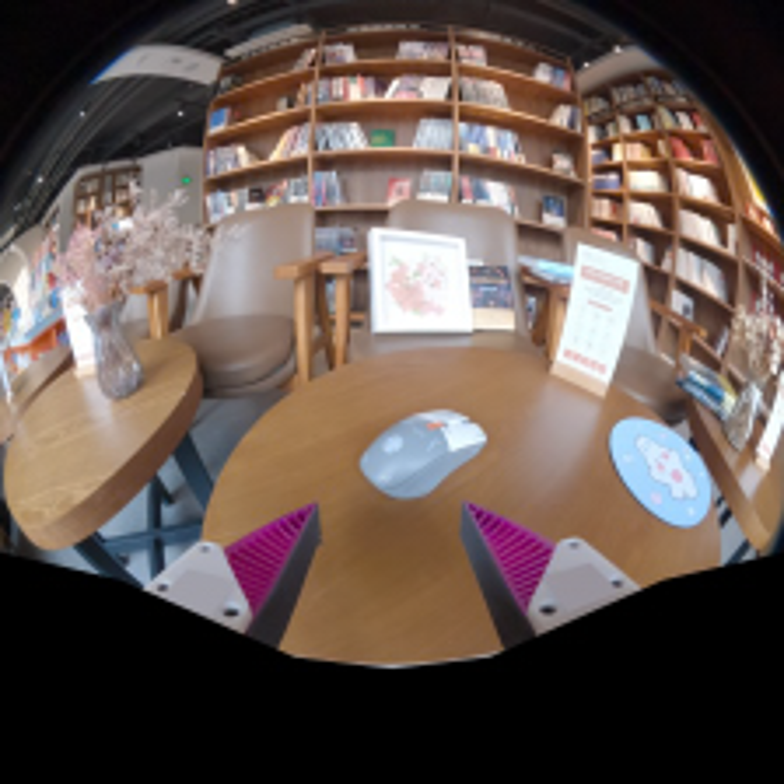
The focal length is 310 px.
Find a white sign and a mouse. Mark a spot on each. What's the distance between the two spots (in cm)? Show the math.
White sign: pixel (607, 285), depth ~ 34.2 cm
Mouse: pixel (418, 453), depth ~ 24.9 cm
Offset across the image ~ 35.5 cm
Depth offset = 34.2 - 24.9 = 9.3 cm
Distance = sqrt(offset across the image**2 + depth offset**2) = sqrt(35.5**2 + 9.3**2) = 36.7 cm
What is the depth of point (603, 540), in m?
0.20
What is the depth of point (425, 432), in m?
0.26
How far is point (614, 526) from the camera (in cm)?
20.5
